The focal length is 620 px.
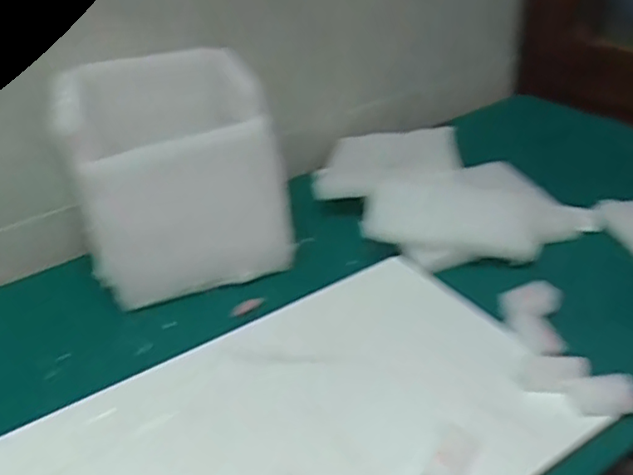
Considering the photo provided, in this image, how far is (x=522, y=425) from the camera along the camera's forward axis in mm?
519

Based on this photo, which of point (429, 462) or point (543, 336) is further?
point (543, 336)

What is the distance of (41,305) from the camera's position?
700mm

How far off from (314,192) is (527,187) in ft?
0.934

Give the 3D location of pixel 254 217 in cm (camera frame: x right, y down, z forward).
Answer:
(-7.1, -2.3, 71.5)

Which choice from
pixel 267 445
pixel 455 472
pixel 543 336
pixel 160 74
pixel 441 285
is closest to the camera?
pixel 455 472

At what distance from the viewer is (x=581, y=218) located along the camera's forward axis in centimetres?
79.0

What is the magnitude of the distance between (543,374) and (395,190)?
33.5 centimetres

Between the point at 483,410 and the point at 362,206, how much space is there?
36.3 centimetres

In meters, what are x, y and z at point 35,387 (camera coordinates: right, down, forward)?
(-0.282, 0.150, 0.622)

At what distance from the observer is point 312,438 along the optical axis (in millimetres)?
539

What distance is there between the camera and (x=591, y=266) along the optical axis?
2.301ft

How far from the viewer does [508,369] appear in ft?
1.901

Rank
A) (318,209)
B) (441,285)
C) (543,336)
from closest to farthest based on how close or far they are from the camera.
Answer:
1. (543,336)
2. (441,285)
3. (318,209)

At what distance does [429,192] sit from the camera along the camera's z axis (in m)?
0.801

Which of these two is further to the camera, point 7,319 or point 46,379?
point 7,319

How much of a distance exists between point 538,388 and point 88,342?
45.4 cm

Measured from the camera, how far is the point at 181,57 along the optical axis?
763 mm

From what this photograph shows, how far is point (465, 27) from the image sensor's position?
1.284 metres

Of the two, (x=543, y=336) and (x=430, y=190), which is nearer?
(x=543, y=336)

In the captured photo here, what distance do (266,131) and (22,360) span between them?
35.3 cm

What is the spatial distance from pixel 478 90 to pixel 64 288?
1.006 meters

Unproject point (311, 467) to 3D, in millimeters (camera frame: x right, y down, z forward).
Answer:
(-4, 190, 512)
